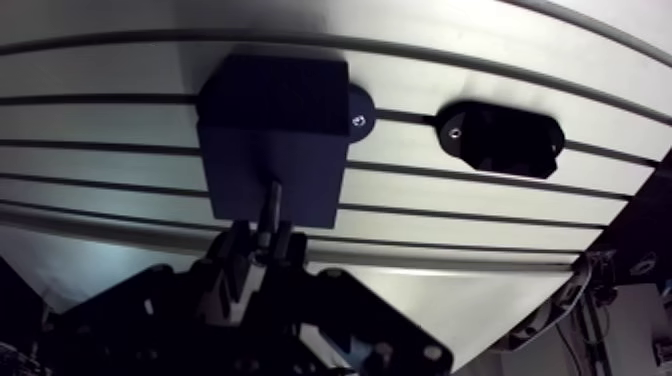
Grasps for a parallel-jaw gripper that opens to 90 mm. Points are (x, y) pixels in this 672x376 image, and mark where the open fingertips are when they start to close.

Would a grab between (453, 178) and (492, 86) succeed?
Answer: Yes

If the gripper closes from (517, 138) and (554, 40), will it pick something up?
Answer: No

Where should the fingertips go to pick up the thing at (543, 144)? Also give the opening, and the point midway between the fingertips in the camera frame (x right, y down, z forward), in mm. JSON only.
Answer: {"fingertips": [[461, 176], [491, 90]], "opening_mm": 80, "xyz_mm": [100, -42, 251]}

